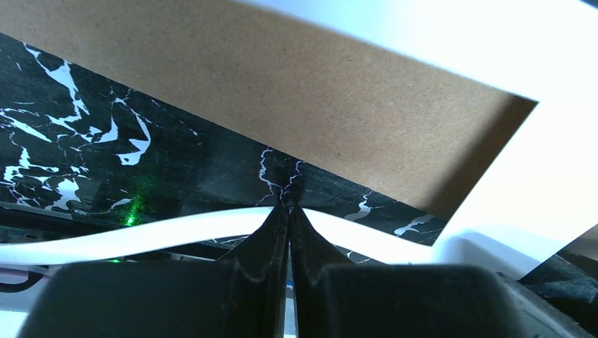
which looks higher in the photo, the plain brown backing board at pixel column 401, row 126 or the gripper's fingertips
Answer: the plain brown backing board at pixel column 401, row 126
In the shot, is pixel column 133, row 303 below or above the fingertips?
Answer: below
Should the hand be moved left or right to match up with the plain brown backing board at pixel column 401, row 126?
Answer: right
